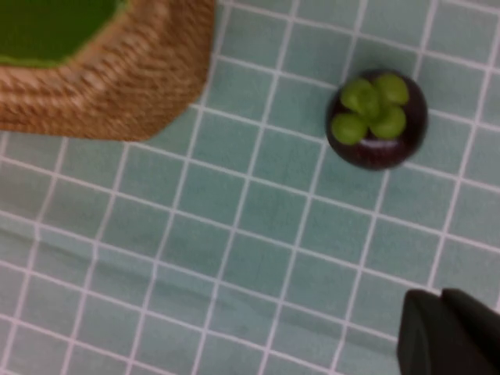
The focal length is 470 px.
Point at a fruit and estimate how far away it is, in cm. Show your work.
Pixel: (349, 129)
Edge pixels: (335, 115), (360, 140)
Apparent size = √((360 - 335)² + (140 - 115)²) = 35 px
Actual size ≈ 2.2 cm
Depth = focal length × actual size / apparent size = 470 × 2.2 / 35 = 29.5 cm
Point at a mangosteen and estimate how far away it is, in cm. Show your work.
Pixel: (377, 113)
Edge pixels: (326, 119), (426, 119)
Apparent size = 426 - 326 = 100 px
Actual size ≈ 6.2 cm
Depth = focal length × actual size / apparent size = 470 × 6.2 / 100 = 29.1 cm
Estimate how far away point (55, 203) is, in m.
0.348
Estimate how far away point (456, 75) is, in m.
0.330
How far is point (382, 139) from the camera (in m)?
0.294
